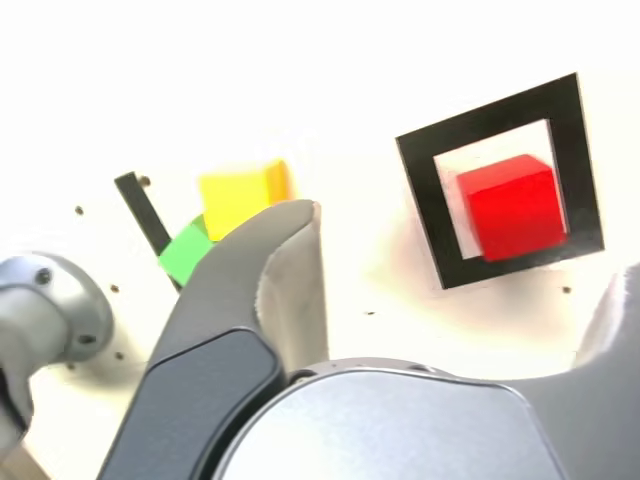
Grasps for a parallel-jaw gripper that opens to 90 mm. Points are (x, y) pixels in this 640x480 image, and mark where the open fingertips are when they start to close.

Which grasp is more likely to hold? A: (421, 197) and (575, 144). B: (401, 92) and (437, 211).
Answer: A

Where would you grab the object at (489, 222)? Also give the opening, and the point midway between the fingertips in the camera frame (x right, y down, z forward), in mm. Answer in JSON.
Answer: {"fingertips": [[446, 217], [561, 182]], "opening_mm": 63, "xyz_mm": [106, -23, 222]}

